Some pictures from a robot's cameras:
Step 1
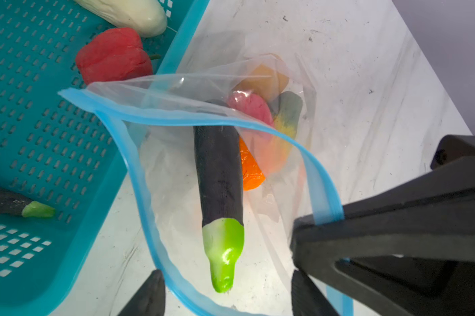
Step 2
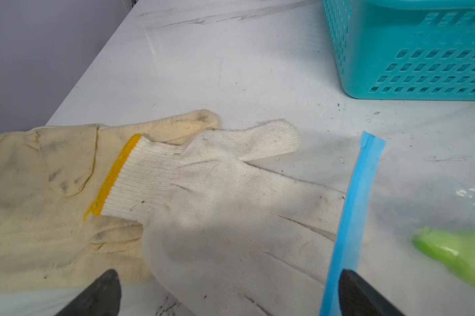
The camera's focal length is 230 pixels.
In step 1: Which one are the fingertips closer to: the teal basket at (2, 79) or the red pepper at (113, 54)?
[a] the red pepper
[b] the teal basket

[a] the red pepper

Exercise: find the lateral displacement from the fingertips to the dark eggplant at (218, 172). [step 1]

0.8 centimetres to the left

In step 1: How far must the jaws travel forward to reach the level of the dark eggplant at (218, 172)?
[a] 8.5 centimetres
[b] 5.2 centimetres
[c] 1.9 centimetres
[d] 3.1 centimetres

[a] 8.5 centimetres

